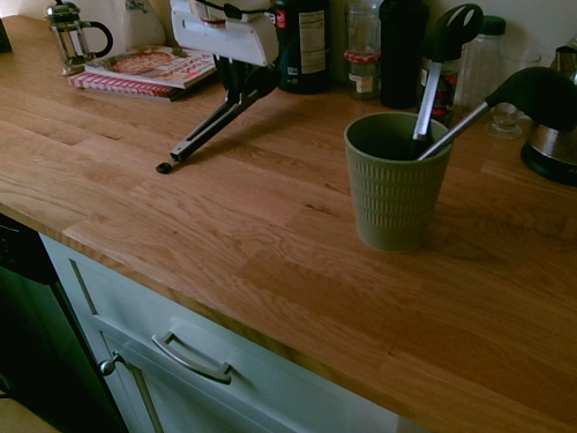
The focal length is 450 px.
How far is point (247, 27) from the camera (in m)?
0.696
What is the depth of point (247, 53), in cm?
73.9
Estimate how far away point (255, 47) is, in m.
0.723
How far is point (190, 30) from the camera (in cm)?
77.1
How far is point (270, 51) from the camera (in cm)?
72.9
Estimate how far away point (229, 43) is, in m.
0.746
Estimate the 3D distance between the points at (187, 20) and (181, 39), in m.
0.045
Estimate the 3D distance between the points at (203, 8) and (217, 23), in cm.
3.3
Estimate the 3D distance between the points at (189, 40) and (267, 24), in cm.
16.5
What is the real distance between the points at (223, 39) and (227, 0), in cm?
8.2
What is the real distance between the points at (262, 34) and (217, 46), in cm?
10.4
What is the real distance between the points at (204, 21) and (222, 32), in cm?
3.2
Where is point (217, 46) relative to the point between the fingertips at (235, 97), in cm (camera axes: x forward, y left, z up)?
-8.2, 1.2, 7.4
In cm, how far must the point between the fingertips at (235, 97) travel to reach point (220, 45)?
11.5
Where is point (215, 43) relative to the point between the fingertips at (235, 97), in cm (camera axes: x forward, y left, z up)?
-8.4, 1.5, 7.9
